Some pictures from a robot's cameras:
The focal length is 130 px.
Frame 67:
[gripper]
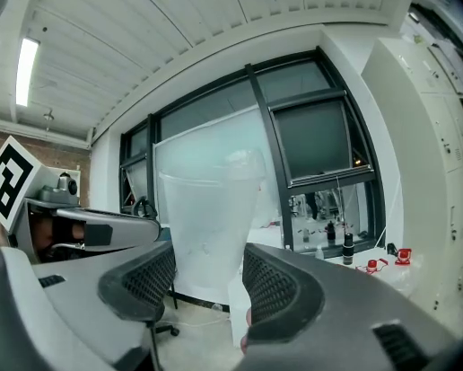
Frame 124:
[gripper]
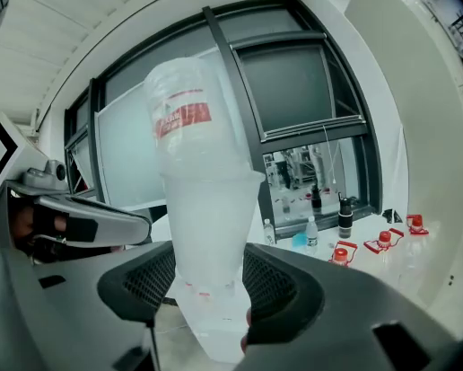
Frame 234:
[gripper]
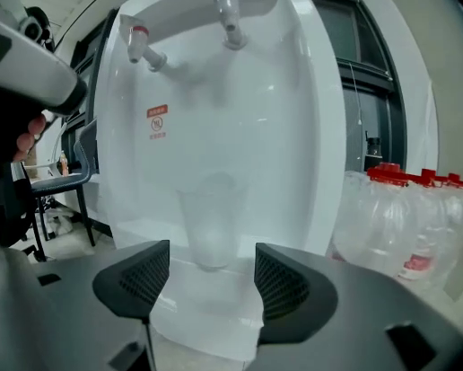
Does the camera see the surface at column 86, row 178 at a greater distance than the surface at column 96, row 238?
no
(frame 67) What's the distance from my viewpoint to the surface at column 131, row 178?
roughly 2.15m
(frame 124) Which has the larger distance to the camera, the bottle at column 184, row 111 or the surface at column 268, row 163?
the surface at column 268, row 163
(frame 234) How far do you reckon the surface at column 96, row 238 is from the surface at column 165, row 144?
roughly 1.01m
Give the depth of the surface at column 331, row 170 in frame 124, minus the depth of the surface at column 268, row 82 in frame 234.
0.97m
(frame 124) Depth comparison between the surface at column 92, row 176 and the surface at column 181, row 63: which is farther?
the surface at column 92, row 176
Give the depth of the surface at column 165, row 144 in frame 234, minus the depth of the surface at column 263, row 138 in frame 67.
-1.19m
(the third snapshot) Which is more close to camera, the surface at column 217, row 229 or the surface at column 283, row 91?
the surface at column 283, row 91
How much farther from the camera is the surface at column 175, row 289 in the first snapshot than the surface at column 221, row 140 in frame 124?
0.88m
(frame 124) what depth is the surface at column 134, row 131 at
roughly 1.04m
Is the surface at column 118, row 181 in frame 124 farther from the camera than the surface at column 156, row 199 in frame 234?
yes
